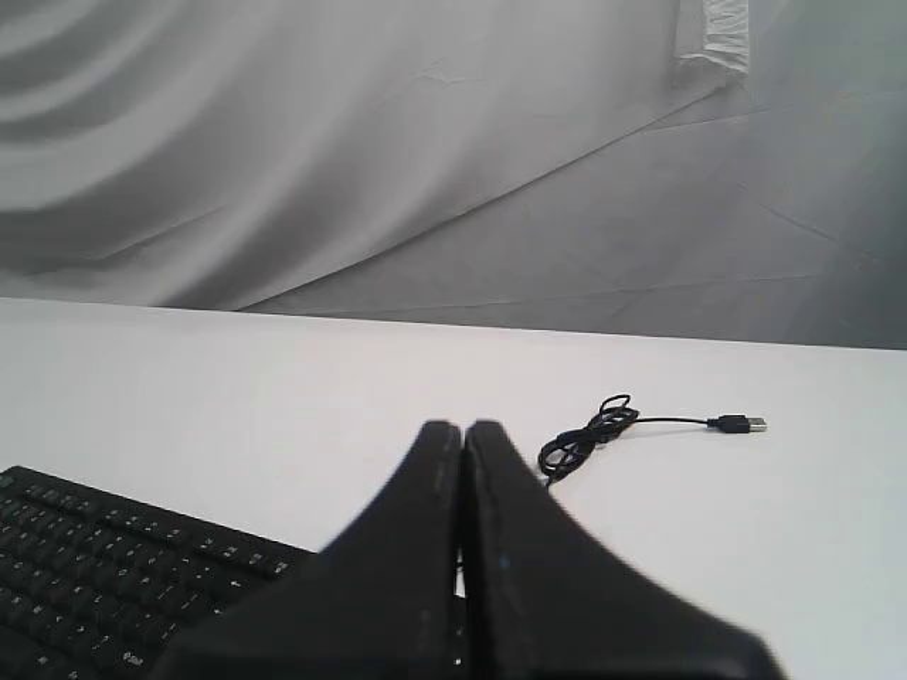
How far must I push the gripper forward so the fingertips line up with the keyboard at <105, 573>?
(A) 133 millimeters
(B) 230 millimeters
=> (B) 230 millimeters
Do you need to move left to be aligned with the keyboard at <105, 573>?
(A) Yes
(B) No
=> (A) Yes
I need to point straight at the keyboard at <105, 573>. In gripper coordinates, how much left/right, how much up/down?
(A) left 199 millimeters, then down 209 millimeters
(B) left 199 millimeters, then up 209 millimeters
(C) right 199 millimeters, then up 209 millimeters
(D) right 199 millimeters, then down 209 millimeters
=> (A) left 199 millimeters, then down 209 millimeters
